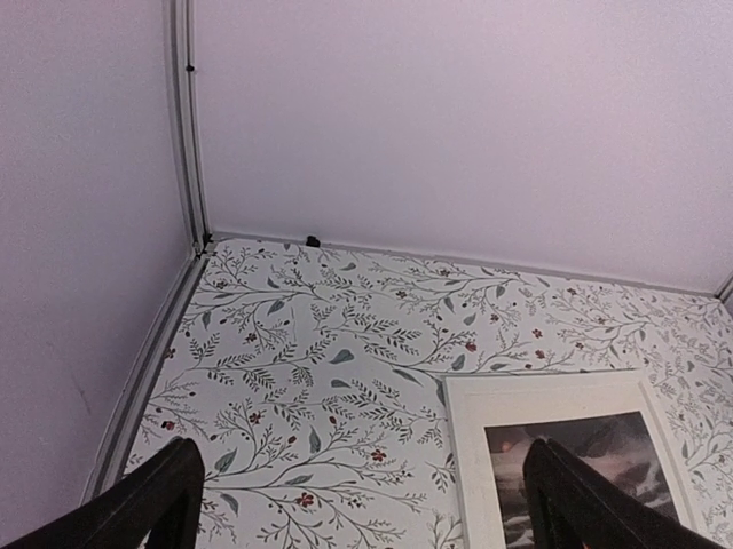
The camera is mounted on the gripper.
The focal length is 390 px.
Question: How far is the surface at (228, 219) from where the picture was taken?
[1] 24.7 inches [2] 11.8 inches [3] 5.6 inches [4] 51.9 inches
Answer: 1

Question: Okay, the surface at (236, 241) versus the surface at (203, 316): which one's closer to the camera?
[1] the surface at (203, 316) [2] the surface at (236, 241)
Answer: 1

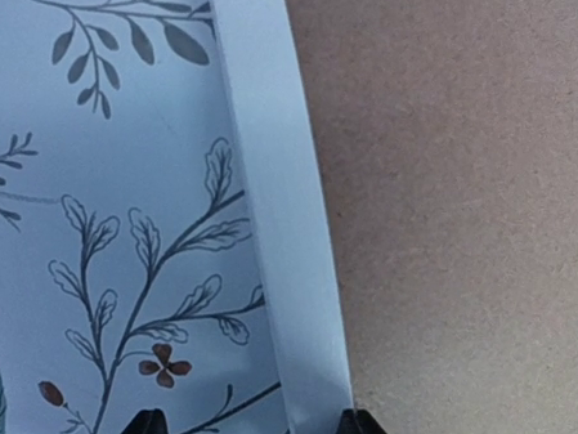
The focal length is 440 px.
Question: How far is the surface at (178, 128) from where the picture was taken?
[1] 3.9 inches [2] 2.0 inches
Answer: 1

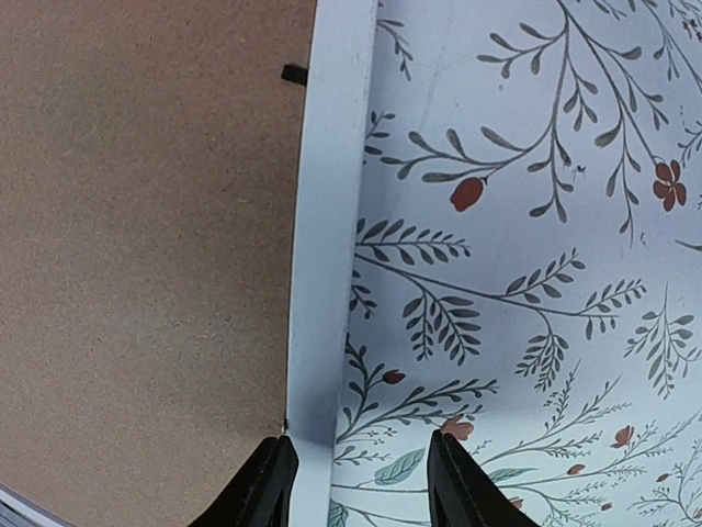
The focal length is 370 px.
Question: How far is the surface at (630, 474) from where the picture was taken?
[1] 4.9 inches [2] 2.3 inches
Answer: 1

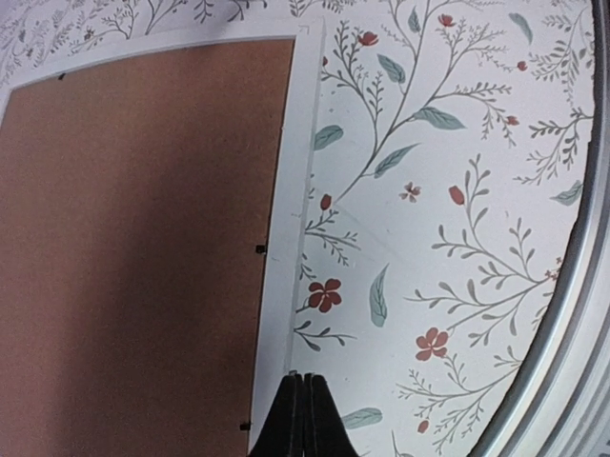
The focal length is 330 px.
Question: How far is the surface at (435, 56) from where the picture was taken?
[1] 6.6 inches [2] 11.4 inches
Answer: 1

